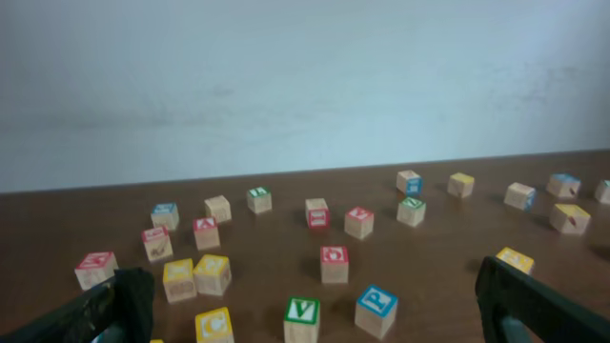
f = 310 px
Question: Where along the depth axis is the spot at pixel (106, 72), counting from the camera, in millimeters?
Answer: 523 mm

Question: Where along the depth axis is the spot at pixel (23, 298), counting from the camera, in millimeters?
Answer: 347 mm

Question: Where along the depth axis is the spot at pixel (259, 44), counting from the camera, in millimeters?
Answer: 541 mm

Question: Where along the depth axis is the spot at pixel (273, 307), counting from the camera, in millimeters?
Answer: 334 mm

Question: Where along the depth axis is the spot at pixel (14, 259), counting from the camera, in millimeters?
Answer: 407 mm

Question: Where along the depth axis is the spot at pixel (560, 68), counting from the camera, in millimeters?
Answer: 649 mm

